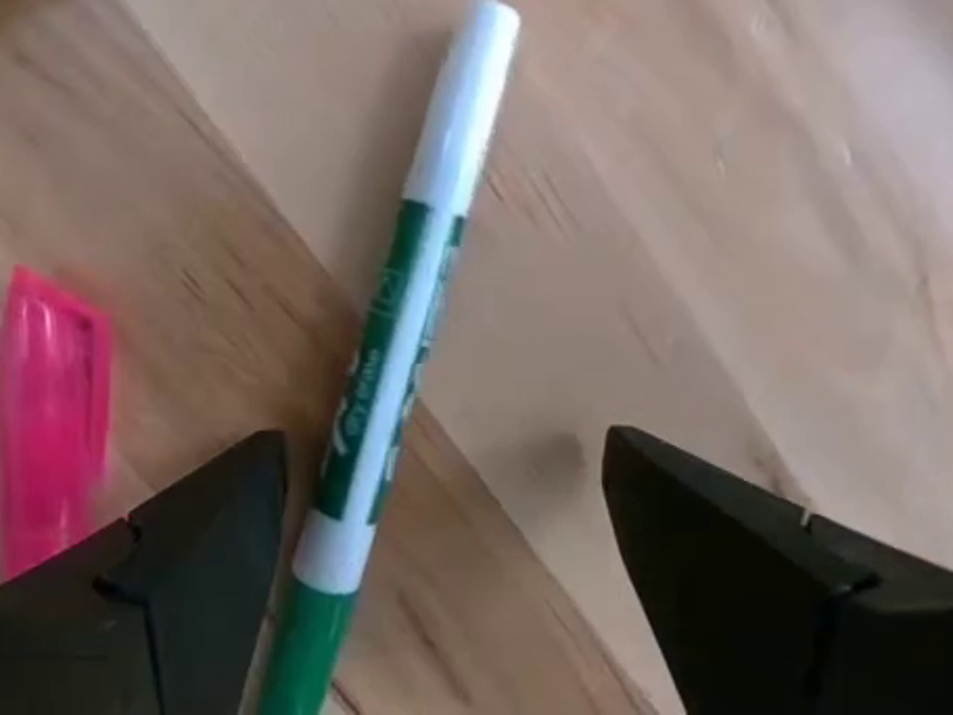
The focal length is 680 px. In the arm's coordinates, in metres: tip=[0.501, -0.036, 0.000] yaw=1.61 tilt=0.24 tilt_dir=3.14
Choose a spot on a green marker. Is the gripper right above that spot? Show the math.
Green marker: at (327, 561)
Going straight down, the gripper lands at: (451, 448)
Offset right in the picture ≈ -0.021 m
Offset up in the picture ≈ -0.016 m
Picture right, in the arm's axes = (cos(yaw), sin(yaw)) = (cos(1.61), sin(1.61)) = (-0.039, 0.999)
Picture up, in the arm's axes = (-sin(yaw), cos(yaw)) = (-0.999, -0.039)
Move = offset right × picture right + offset up × picture up = -0.021 × (-0.039, 0.999) + (-0.016) × (-0.999, -0.039) = (0.017, -0.020) m
New position = tip + move = (0.501, -0.036) + (0.017, -0.020) = (0.518, -0.056) m
Length of the move = √(0.017² + (-0.020)²) = 0.026 m
Lined up (within 0.02 m)? 0.026 ≥ 0.02, so no
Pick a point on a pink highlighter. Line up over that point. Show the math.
Pink highlighter: at (53, 341)
Going straight down, the gripper lands at: (451, 448)
Offset right in the picture ≈ -0.060 m
Offset up in the picture ≈ 0.018 m
Picture right, in the arm's axes = (cos(yaw), sin(yaw)) = (cos(1.61), sin(1.61)) = (-0.039, 0.999)
Picture up, in the arm's axes = (-sin(yaw), cos(yaw)) = (-0.999, -0.039)
Move = offset right × picture right + offset up × picture up = -0.060 × (-0.039, 0.999) + 0.018 × (-0.999, -0.039) = (-0.016, -0.061) m
New position = tip + move = (0.501, -0.036) + (-0.016, -0.061) = (0.485, -0.097) m
Length of the move = √((-0.016)² + (-0.061)²) = 0.063 m
Lined up before the move (within 0.02 m)? 0.063 ≥ 0.02, so no
